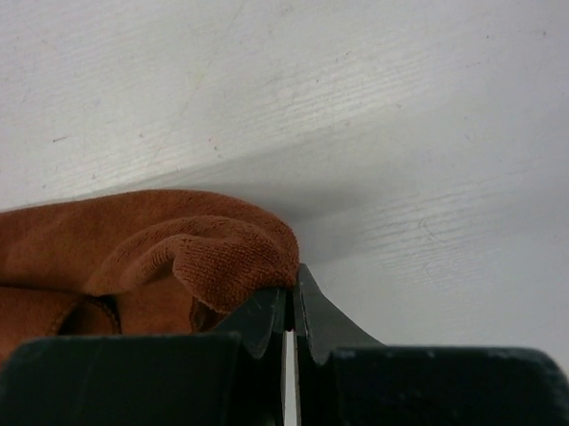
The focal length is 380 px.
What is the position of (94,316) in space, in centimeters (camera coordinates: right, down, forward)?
(-10.6, 5.8, 21.1)

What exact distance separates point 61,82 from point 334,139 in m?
0.160

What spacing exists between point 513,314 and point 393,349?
0.688ft

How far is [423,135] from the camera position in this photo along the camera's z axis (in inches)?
7.68

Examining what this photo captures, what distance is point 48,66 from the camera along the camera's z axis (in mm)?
220

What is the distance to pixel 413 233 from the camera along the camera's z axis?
0.203 metres

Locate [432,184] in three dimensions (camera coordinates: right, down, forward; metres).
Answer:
(0.078, -0.015, 0.198)

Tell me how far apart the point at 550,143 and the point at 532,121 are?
0.014 metres

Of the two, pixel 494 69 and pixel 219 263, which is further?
pixel 494 69

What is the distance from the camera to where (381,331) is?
0.704ft

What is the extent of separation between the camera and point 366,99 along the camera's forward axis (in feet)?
0.645

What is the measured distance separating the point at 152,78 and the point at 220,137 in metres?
0.050

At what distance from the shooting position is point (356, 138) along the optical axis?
0.200 m

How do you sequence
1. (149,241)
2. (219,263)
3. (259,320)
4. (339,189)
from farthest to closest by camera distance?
(339,189)
(149,241)
(219,263)
(259,320)

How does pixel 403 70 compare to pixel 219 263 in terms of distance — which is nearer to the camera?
pixel 219 263

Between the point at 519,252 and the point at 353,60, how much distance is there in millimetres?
134

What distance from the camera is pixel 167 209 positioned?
0.664 ft

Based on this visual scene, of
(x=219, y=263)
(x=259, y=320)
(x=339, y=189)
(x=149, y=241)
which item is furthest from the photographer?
(x=339, y=189)

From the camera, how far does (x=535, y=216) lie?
7.58 inches

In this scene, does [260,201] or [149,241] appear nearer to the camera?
[149,241]

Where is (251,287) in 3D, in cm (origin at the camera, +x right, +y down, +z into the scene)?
(-1.1, 2.4, 12.3)

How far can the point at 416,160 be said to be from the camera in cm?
19.7

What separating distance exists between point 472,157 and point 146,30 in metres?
0.186
